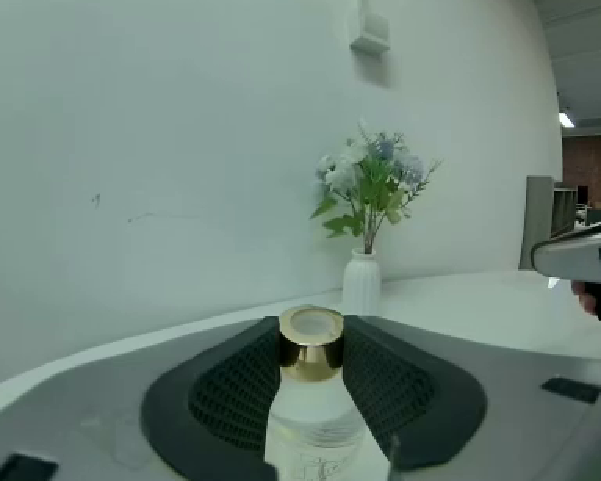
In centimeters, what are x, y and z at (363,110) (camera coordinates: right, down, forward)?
(13.4, -26.9, 43.6)

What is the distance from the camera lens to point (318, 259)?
465 millimetres

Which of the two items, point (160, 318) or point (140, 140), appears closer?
point (140, 140)

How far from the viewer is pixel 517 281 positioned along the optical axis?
1.499ft

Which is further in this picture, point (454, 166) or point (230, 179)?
point (454, 166)

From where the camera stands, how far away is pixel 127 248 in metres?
0.334

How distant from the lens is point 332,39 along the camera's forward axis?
37.6cm

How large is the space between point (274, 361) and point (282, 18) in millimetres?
527

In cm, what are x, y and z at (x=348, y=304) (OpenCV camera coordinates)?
(7.4, 10.1, 36.6)

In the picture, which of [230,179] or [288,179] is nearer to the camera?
[230,179]

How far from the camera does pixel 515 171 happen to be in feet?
2.468

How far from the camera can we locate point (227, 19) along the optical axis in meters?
0.299

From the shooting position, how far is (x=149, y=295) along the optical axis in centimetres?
36.2

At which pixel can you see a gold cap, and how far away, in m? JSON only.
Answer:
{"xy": [312, 339], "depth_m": 0.105}

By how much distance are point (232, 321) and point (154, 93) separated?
1.292 feet

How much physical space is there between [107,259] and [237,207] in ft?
0.765

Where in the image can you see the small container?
(309, 420)

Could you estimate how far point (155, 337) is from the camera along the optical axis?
1.069 feet
